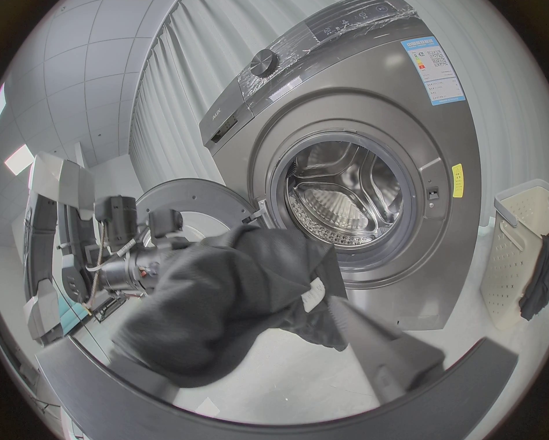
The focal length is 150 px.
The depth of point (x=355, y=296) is 0.373 m.
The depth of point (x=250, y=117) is 0.295 m.
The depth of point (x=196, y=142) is 1.170 m.
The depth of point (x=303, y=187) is 0.656 m.
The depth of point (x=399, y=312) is 0.308 m.
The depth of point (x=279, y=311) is 0.113 m.
